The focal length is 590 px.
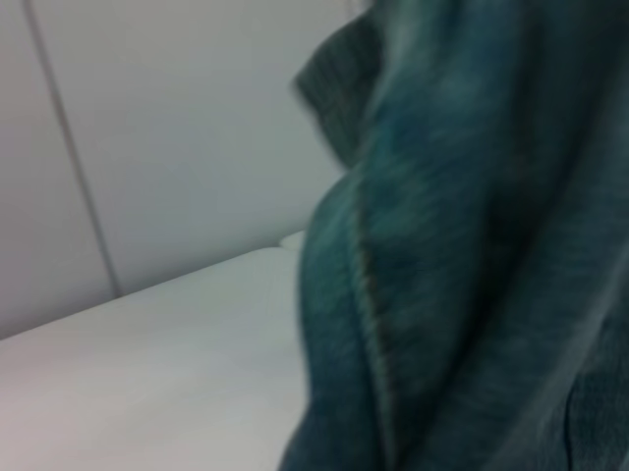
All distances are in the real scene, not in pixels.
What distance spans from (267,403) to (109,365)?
0.543 ft

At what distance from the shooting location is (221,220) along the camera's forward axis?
69.3 cm

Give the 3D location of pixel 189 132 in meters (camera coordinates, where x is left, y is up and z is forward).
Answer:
(0.143, 0.113, 0.647)

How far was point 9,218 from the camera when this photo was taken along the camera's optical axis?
21.98 inches

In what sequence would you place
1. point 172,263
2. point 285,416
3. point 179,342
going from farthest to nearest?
point 172,263 > point 179,342 > point 285,416

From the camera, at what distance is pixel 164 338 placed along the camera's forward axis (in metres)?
0.532

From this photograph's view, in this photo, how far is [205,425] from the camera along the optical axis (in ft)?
1.277

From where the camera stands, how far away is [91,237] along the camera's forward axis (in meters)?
0.607

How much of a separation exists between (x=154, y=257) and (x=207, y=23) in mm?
258

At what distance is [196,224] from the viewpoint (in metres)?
0.674

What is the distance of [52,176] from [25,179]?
24 mm

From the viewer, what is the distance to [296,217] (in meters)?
0.760

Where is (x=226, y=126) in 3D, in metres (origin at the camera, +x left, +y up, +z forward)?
(0.106, 0.125, 0.673)

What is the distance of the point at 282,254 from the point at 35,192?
0.905ft

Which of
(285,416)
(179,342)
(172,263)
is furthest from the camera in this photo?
(172,263)

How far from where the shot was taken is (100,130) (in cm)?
59.1

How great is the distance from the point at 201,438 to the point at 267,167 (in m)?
0.401

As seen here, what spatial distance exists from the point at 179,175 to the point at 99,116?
0.102 meters

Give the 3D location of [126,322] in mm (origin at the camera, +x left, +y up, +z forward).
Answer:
(189, -83, 581)

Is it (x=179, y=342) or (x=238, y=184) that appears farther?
(x=238, y=184)

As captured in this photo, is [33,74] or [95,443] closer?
[95,443]

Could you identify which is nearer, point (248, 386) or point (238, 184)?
point (248, 386)

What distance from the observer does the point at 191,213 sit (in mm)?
667
